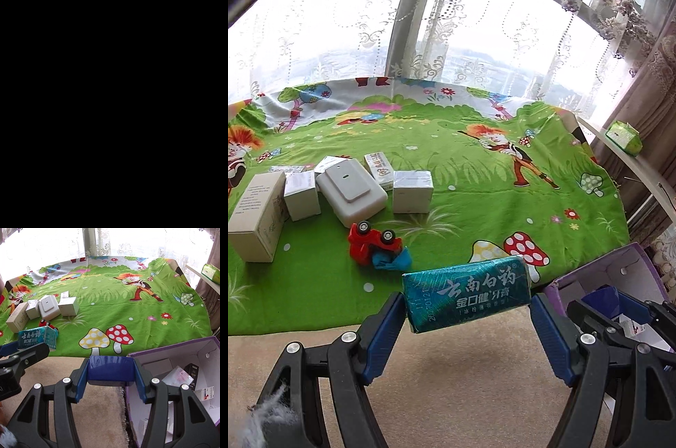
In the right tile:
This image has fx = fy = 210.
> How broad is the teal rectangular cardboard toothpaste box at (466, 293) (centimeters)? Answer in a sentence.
To fit around the teal rectangular cardboard toothpaste box at (466, 293), the fingers should spread 2.9 cm.
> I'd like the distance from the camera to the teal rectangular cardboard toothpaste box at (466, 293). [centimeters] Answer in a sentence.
From the look of it, the teal rectangular cardboard toothpaste box at (466, 293) is 10.3 cm from the camera.
